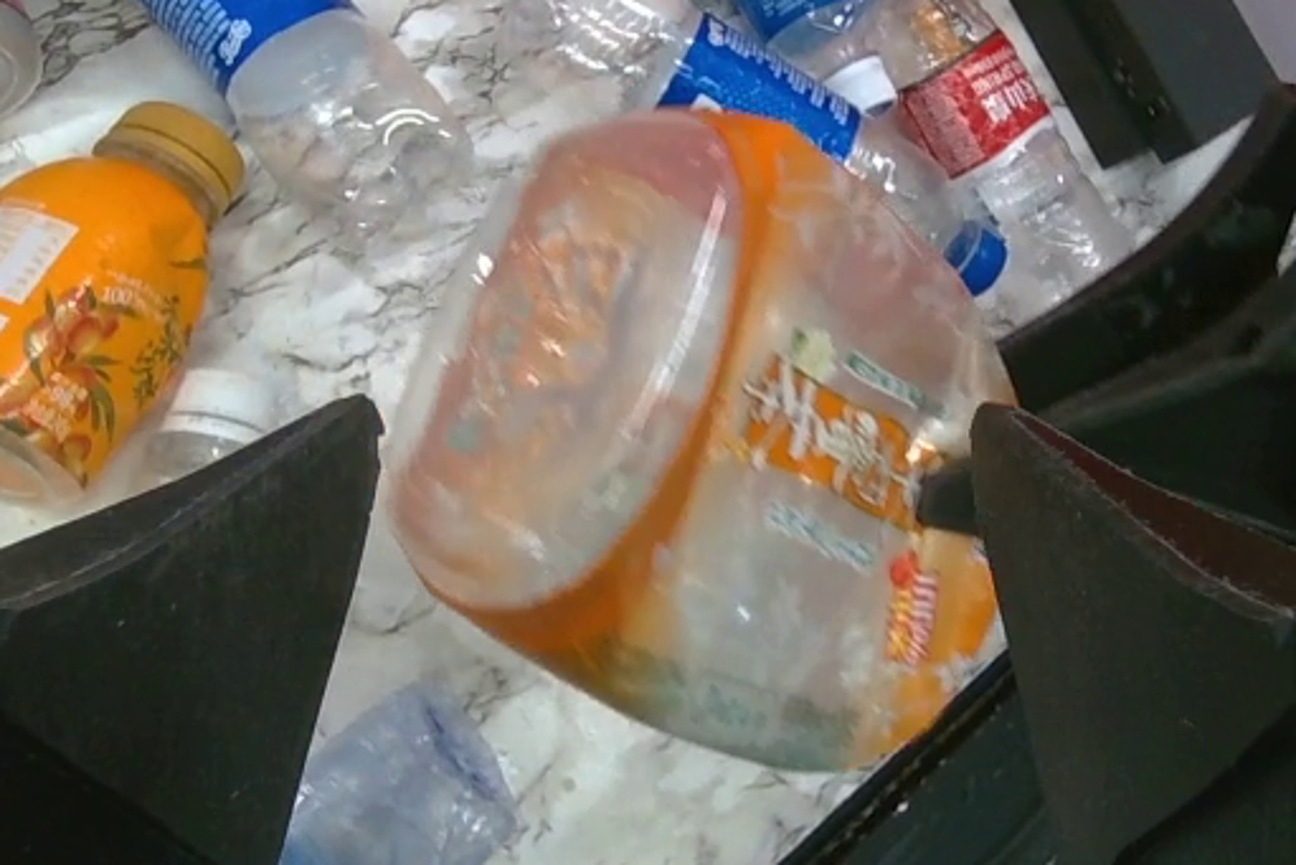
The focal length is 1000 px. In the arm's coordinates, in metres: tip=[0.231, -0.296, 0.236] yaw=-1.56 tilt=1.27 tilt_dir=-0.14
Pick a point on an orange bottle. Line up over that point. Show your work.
Orange bottle: at (46, 325)
Where the gripper would land: (656, 433)
Gap right in the picture ≈ -0.107 m
Gap up in the picture ≈ 0.047 m
Picture right, in the arm's axes = (cos(yaw), sin(yaw)) = (cos(-1.56), sin(-1.56)) = (0.011, -1.000)
Picture up, in the arm's axes = (-sin(yaw), cos(yaw)) = (1.000, 0.011)
Move = gap right * picture right + gap up * picture up = -0.107 * (0.011, -1.000) + 0.047 * (1.000, 0.011) = (0.046, 0.108) m
Target = tip + move = (0.231, -0.296) + (0.046, 0.108) = (0.277, -0.188) m
Length of the move = sqrt(0.046^2 + 0.108^2) = 0.117 m
Lined up before the move (within 0.02 m)? 0.117 >= 0.02, so no
